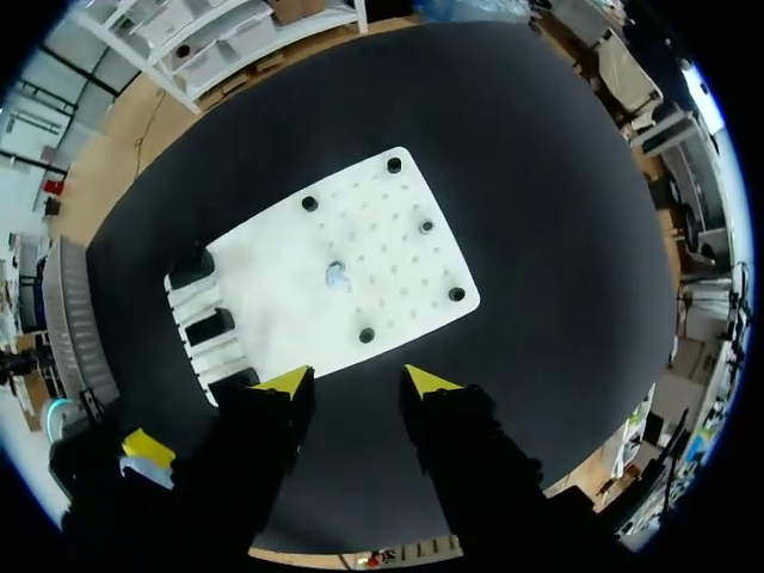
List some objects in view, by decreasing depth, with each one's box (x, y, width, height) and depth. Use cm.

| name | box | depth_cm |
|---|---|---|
| cardboard box | [198, 87, 26, 24] | 102.7 |
| cardboard box | [221, 68, 30, 29] | 99.7 |
| white plastic board | [166, 147, 314, 256] | 20.8 |

